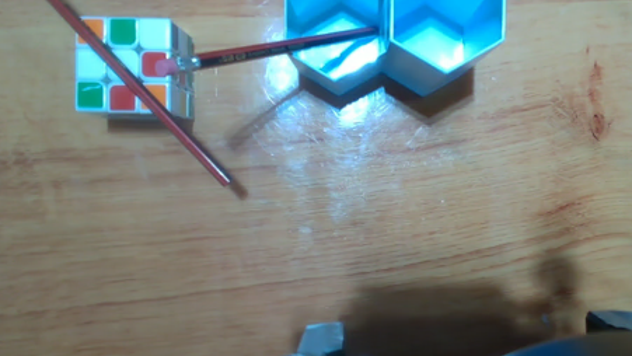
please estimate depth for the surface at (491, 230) Roughly 420 mm from the viewpoint.
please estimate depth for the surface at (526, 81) Roughly 417 mm from the viewpoint.
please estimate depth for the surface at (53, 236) Roughly 438 mm from the viewpoint.
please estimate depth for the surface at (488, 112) Roughly 418 mm from the viewpoint.
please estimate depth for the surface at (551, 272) Roughly 418 mm from the viewpoint.
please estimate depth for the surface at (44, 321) Roughly 440 mm from the viewpoint.
